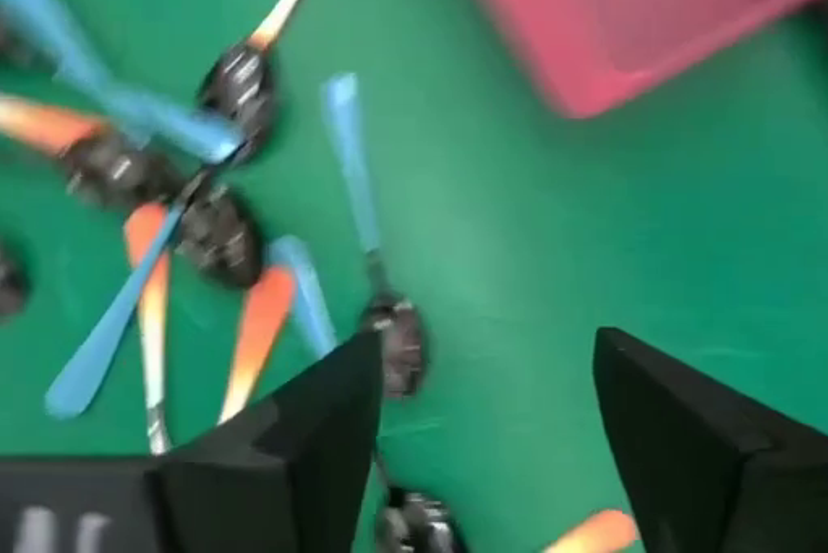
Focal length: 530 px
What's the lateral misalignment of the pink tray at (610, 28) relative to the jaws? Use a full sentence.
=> With respect to the gripper tips, the lateral displacement of the pink tray at (610, 28) is 9.3 cm to the right.
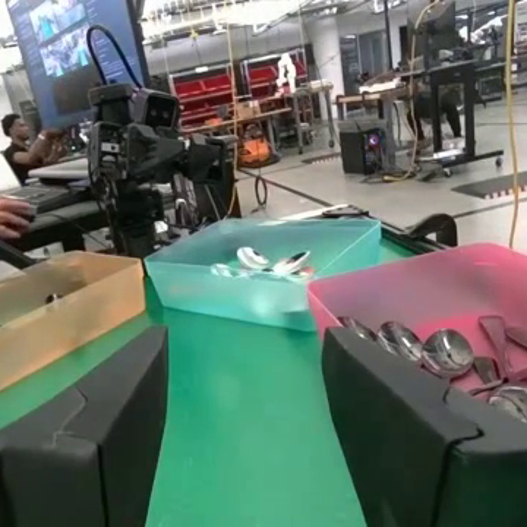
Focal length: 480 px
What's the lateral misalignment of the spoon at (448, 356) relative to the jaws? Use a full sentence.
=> With respect to the gripper tips, the lateral displacement of the spoon at (448, 356) is 18.5 cm to the right.
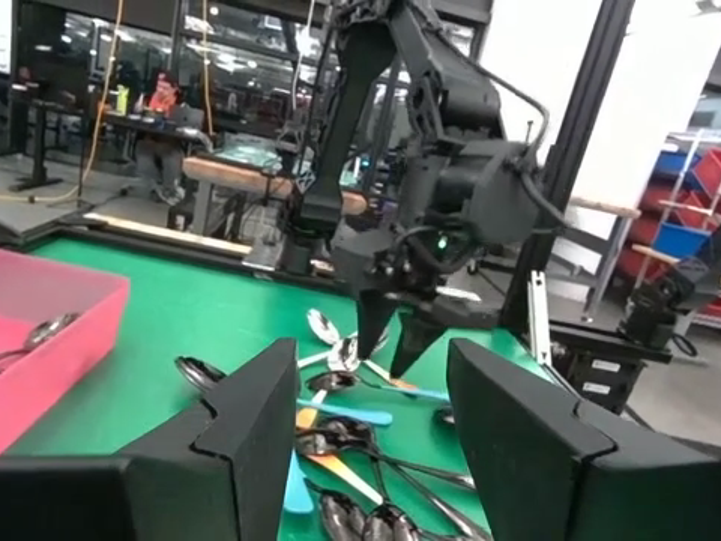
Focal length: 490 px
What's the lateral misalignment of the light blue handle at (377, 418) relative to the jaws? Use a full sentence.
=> With respect to the gripper tips, the lateral displacement of the light blue handle at (377, 418) is 3.4 cm to the right.
